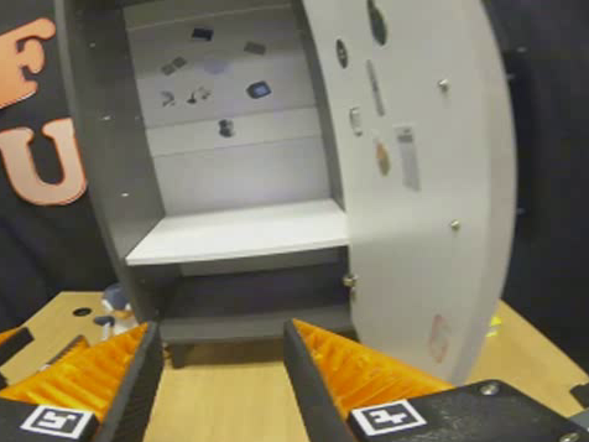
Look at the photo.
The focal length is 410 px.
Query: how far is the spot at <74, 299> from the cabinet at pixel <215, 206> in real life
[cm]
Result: Roughly 62.1 cm
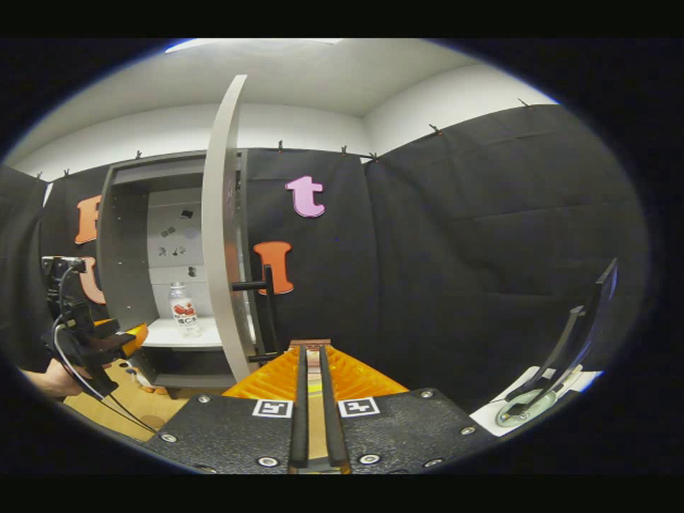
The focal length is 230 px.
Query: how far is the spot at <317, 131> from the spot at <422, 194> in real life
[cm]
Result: Roughly 156.8 cm
